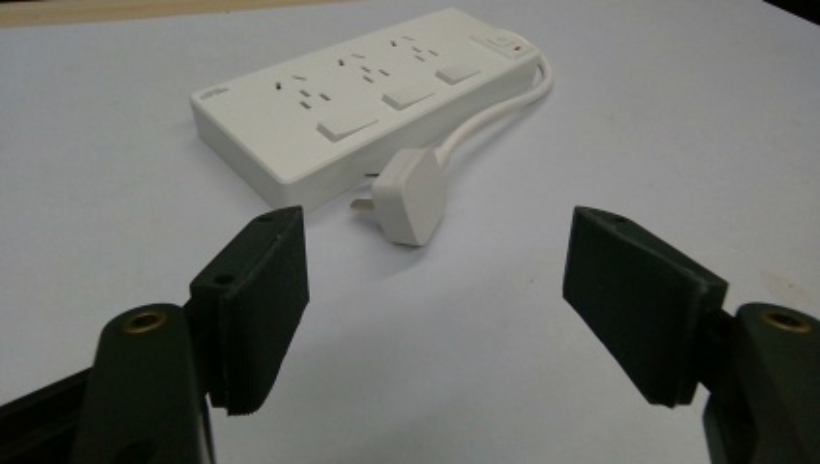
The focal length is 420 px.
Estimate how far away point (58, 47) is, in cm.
27.2
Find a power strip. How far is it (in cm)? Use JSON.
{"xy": [306, 122], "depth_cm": 20.9}
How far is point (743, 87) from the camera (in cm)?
34.6
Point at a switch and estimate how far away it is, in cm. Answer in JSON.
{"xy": [343, 126], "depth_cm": 20.6}
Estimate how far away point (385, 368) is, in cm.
15.7
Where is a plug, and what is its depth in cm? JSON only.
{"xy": [409, 202], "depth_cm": 17.5}
